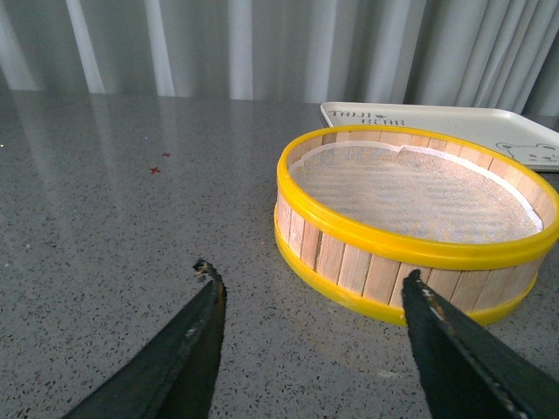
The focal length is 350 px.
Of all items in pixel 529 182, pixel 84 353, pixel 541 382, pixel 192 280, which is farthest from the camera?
pixel 529 182

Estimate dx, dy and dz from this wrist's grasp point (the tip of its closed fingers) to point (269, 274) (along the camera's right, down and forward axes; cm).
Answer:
(-1.6, 2.5, 16.8)

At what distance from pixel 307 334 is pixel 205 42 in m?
0.627

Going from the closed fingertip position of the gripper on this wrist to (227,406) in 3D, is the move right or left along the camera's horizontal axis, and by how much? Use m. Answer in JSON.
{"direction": "left", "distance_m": 0.036}

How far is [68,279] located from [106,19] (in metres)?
0.577

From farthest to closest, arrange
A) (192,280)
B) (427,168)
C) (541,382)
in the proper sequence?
(427,168), (192,280), (541,382)

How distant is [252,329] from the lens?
0.225 m

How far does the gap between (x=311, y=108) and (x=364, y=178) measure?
14.65 inches

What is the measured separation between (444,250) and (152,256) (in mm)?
215

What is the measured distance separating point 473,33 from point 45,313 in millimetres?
769

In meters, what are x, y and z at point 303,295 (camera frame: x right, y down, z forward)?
(0.018, 0.059, 0.253)

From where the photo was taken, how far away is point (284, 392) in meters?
0.190

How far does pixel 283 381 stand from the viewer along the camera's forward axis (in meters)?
0.196

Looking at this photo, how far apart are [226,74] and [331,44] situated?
211mm

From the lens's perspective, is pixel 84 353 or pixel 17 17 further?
pixel 17 17

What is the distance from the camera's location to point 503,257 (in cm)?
20.3

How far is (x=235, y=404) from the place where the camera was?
184 millimetres

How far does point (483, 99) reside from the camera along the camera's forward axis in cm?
71.6

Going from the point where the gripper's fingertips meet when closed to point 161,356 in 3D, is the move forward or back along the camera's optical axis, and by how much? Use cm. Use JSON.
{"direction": "back", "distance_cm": 3.3}

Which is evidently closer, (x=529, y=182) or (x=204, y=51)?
(x=529, y=182)

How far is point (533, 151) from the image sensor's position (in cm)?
54.8

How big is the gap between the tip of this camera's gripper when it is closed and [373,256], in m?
0.123

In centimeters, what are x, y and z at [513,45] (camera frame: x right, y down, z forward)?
(44.2, -31.9, 65.2)

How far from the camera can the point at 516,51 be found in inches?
26.08

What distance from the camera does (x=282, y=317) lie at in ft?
0.770

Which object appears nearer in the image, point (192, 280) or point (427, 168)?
point (192, 280)

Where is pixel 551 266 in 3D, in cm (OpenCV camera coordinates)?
(23.4, 4.5, 29.7)
